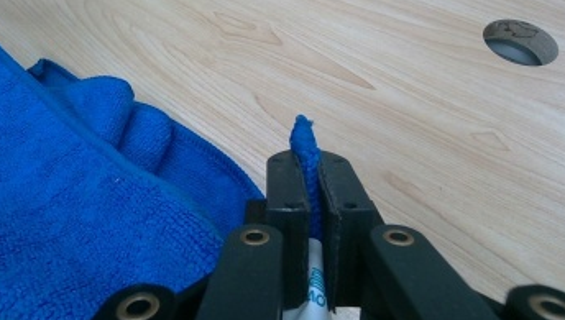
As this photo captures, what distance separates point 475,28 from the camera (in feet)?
0.86

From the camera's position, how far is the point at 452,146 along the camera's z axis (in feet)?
0.67

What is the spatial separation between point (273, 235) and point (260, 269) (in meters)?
0.01

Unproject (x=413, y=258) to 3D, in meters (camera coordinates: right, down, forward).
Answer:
(0.023, 0.017, 0.063)

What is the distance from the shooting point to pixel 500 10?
0.28 metres

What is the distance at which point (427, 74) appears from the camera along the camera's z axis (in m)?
0.24

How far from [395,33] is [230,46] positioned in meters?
0.12

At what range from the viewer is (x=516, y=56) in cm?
24.8

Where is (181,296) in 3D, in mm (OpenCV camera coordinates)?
(-17, 23, 60)

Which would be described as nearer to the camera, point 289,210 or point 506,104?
point 289,210

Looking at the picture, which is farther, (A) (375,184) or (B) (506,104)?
(B) (506,104)

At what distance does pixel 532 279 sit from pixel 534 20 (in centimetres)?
20.3

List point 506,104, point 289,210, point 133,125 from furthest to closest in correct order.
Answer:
point 506,104 → point 133,125 → point 289,210

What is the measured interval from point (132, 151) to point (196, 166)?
1.32 inches

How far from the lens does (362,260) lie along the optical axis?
7.6 centimetres

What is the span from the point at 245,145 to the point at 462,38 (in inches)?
6.96

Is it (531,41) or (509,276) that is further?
(531,41)

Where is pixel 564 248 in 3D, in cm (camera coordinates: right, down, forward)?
(13.6, 4.3, 17.5)

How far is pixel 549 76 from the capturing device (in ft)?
0.78

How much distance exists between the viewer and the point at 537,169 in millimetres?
198

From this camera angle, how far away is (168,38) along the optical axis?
0.25 metres

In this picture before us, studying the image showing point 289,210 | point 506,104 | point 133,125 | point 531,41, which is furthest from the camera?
point 531,41

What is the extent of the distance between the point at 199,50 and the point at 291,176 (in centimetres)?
18.2
